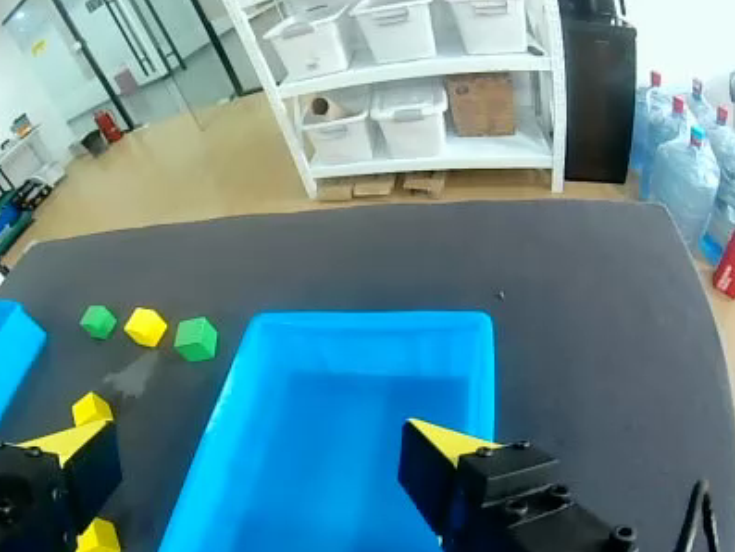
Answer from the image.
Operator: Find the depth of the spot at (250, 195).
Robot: Maybe 1.99 m.
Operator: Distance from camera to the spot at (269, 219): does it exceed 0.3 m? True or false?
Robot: true
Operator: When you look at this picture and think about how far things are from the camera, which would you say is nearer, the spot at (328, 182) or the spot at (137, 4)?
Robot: The spot at (328, 182), it seems.
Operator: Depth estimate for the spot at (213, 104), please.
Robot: 3.36 m from the camera.
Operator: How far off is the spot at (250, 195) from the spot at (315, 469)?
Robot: Roughly 1.92 m in a straight line.
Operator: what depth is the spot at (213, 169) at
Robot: The spot at (213, 169) sits about 2.36 m away.
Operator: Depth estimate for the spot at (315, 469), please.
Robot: Its depth is about 0.26 m.
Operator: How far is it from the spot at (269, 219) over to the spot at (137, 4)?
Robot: approx 3.72 m
